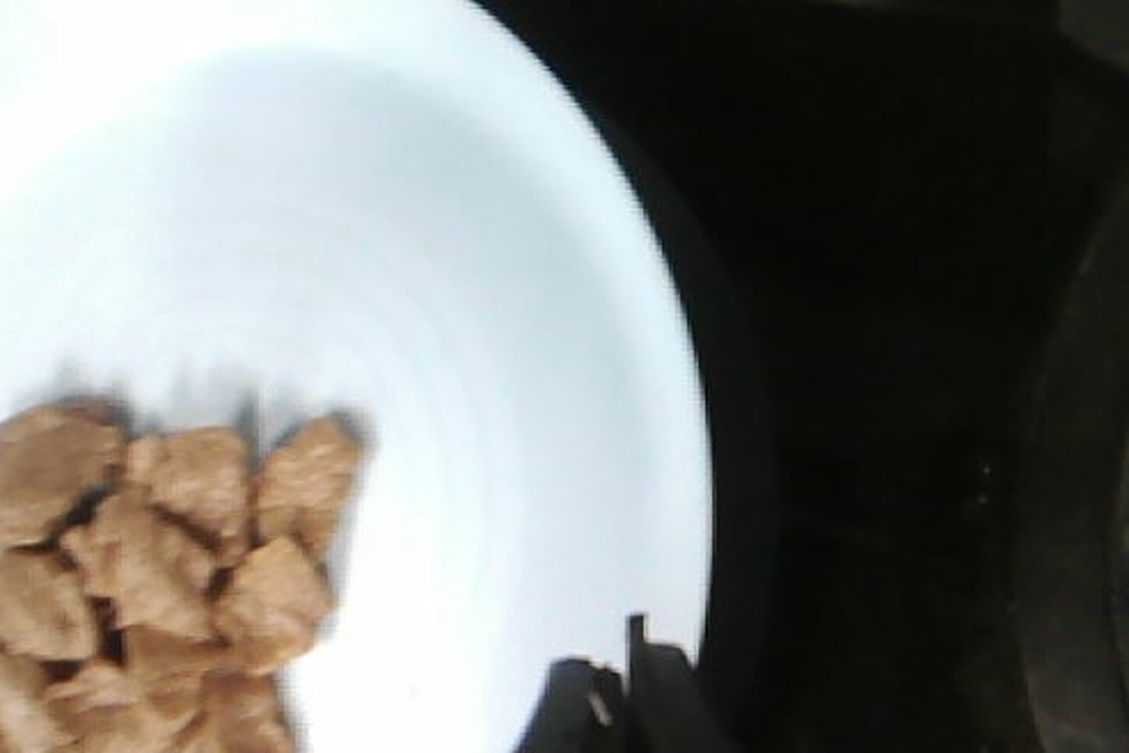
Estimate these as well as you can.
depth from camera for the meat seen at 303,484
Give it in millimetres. 189
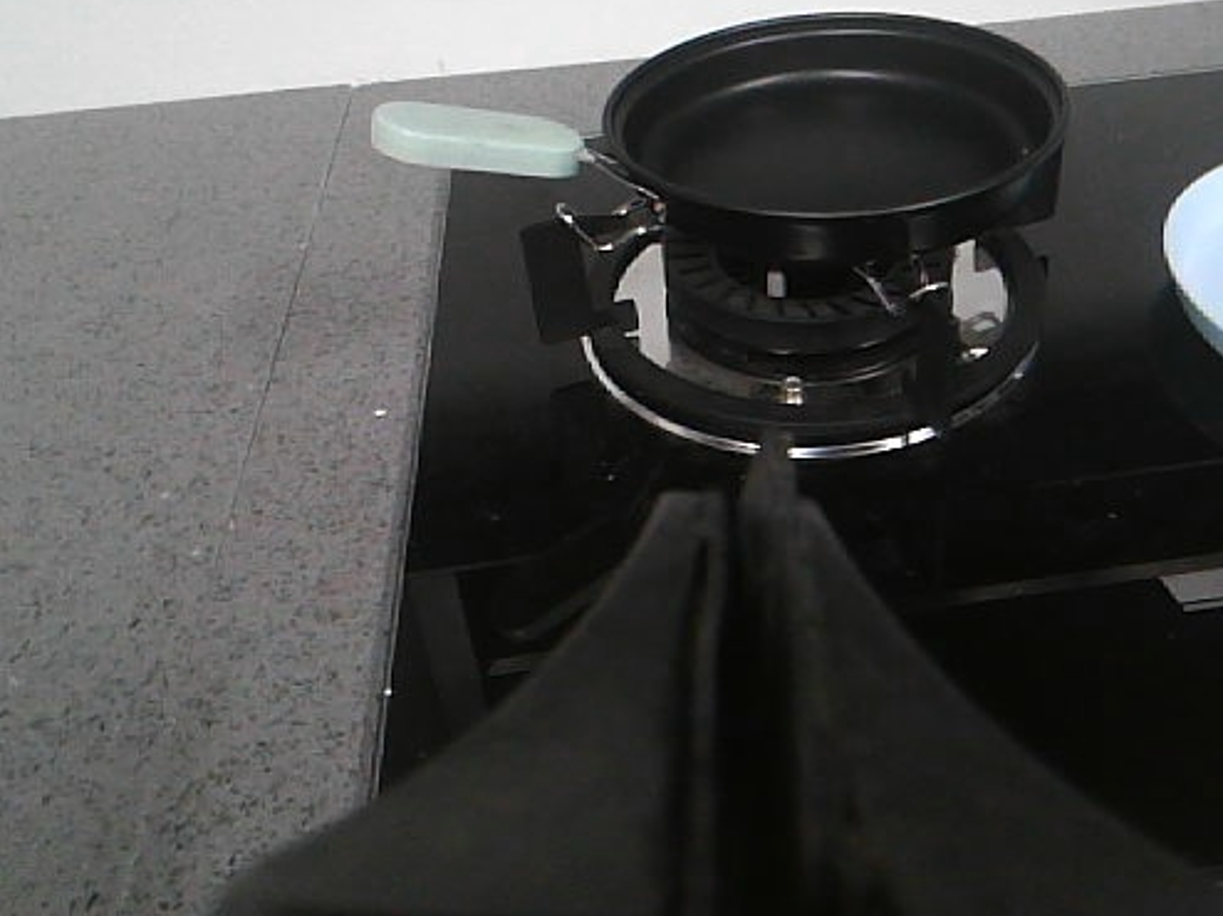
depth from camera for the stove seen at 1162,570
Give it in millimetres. 365
